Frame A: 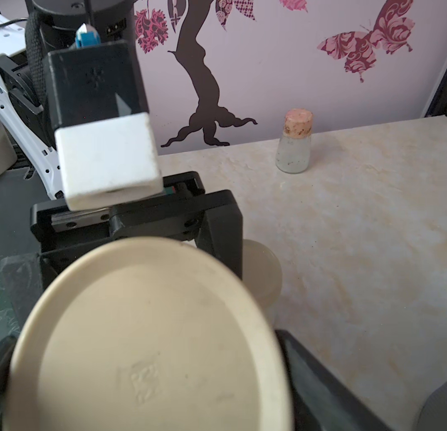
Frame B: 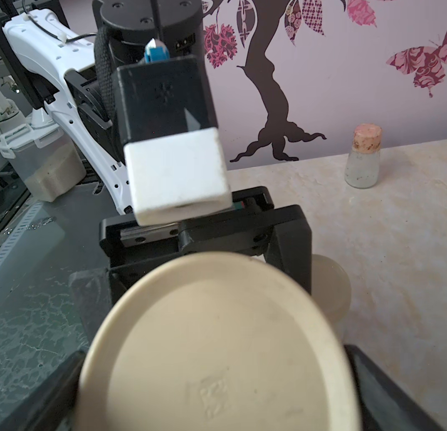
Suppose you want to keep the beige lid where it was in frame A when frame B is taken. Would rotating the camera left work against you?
Yes.
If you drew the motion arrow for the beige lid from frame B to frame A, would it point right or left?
Left.
